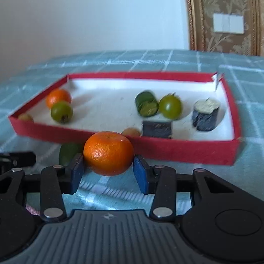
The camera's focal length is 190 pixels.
From this photo, how wide is the orange at (108,153) (millimetres)? Roughly is fine. Leave out the unit.

36

What's the distance from my viewpoint to the red box at (185,153) (millimetres)? Roughly is fine. Leave out the unit.

169

